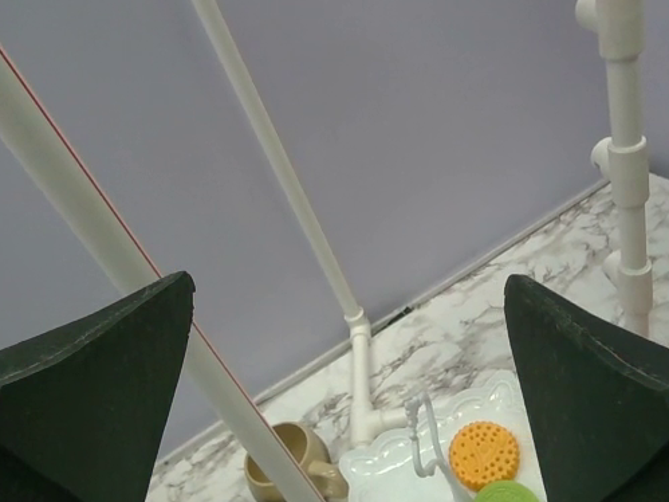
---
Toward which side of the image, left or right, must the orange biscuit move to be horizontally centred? Left.
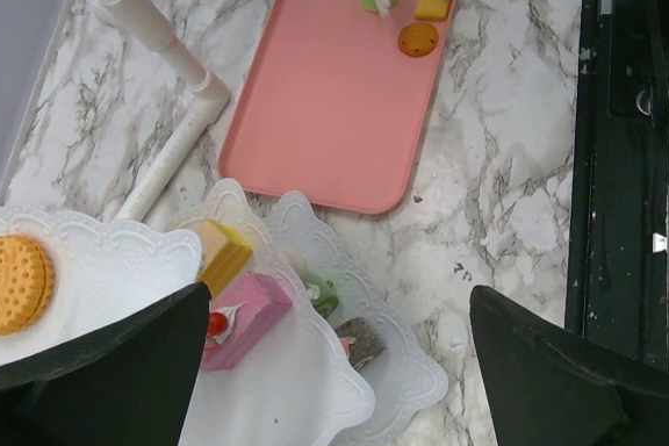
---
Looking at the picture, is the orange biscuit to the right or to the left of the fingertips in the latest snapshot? Left.
